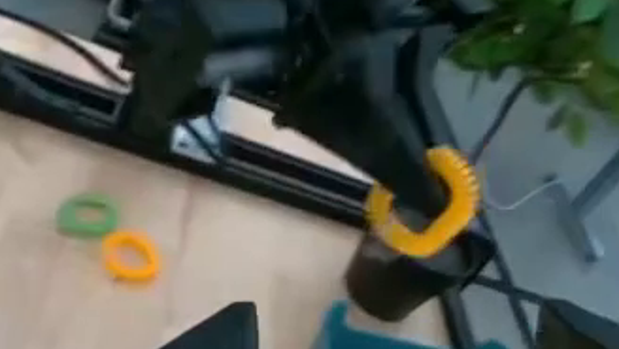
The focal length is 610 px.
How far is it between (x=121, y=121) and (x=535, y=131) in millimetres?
3307

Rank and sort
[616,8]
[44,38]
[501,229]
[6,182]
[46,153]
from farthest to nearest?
[501,229]
[44,38]
[46,153]
[6,182]
[616,8]

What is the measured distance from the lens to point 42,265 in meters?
0.49

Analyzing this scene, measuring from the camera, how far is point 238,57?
0.684 ft

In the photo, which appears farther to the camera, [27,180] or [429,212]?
[27,180]

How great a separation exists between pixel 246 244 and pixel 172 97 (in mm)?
415

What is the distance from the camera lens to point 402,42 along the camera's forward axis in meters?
0.26

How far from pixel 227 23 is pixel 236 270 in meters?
0.41

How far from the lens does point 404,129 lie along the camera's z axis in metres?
0.25

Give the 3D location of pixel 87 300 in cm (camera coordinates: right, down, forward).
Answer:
(-17.5, 10.0, 48.2)

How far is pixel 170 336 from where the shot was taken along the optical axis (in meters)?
0.49

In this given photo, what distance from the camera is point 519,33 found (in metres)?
0.43

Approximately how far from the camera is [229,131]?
0.73m

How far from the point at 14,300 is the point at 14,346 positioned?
40mm

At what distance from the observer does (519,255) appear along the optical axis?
2.56 meters

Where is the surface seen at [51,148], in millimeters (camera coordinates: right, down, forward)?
(-247, -24, 600)

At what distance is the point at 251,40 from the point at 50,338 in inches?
13.28

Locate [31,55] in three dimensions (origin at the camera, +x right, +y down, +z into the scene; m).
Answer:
(-0.304, -0.129, 0.690)

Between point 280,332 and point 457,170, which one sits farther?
point 280,332

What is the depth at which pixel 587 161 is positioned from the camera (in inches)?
137.63

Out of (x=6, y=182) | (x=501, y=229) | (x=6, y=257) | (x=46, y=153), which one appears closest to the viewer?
(x=6, y=257)

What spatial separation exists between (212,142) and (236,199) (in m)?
0.07
